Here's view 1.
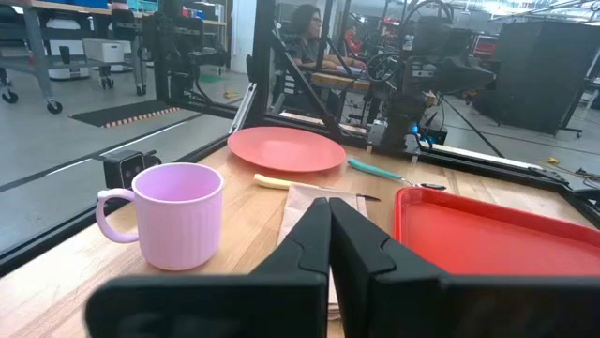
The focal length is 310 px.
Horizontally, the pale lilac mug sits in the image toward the left.
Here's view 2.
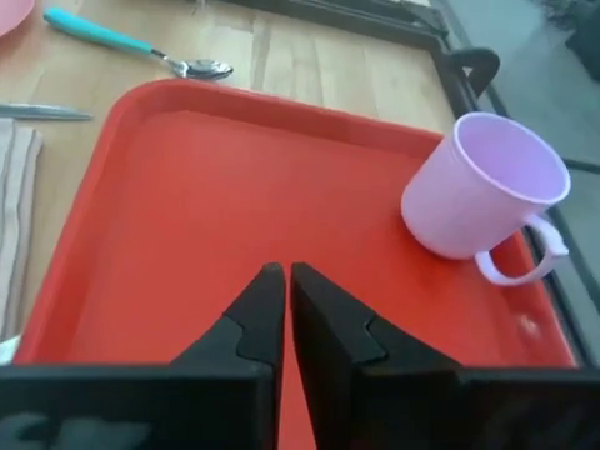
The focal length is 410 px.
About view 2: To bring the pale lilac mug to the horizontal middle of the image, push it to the left.
